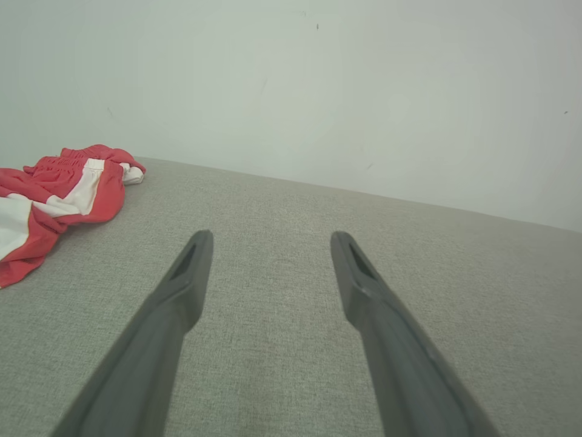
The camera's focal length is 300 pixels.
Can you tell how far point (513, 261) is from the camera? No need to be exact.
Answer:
0.38 meters
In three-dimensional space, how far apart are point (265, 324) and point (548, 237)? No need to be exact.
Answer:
0.50 meters
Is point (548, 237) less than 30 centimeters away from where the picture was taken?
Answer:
No
